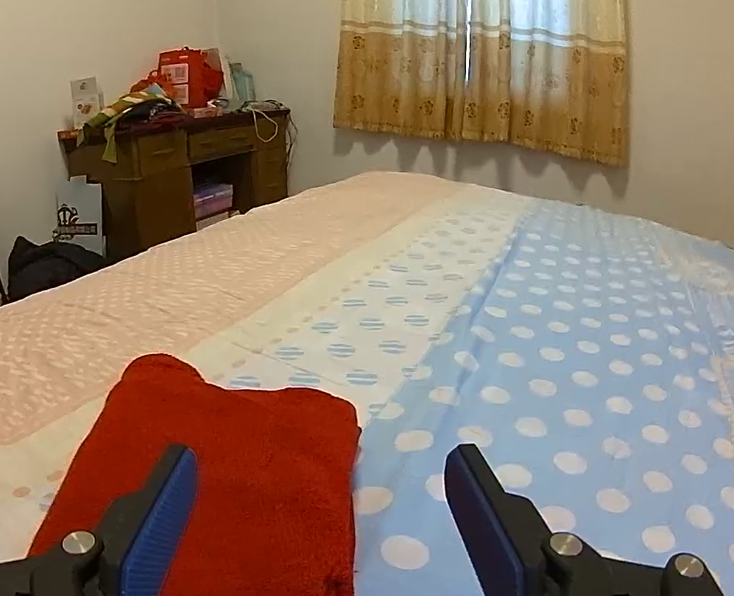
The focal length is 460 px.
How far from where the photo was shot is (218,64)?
2.183 metres

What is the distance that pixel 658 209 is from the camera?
183.3 cm

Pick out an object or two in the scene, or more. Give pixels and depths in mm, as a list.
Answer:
- bed cover [575, 341]: 520 mm
- red garment [239, 504]: 207 mm

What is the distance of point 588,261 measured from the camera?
79.7cm

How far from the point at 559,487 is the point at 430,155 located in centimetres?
212.2

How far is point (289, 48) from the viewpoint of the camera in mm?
2271

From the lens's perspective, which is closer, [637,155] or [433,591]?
[433,591]

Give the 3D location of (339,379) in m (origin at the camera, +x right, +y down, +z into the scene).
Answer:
(-0.025, 0.076, 0.420)

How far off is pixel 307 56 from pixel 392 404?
236.9 cm

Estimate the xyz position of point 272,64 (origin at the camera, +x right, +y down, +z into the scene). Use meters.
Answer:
(-0.505, -1.347, 2.340)

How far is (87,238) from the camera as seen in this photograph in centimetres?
175.5

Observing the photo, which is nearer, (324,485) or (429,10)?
(324,485)

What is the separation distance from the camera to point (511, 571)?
7.0 cm

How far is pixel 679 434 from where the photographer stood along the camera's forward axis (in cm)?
35.5

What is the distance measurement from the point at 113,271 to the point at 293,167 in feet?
6.723

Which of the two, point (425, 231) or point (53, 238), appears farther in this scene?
point (53, 238)

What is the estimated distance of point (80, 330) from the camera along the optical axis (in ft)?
1.501

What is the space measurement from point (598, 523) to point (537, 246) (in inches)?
25.41
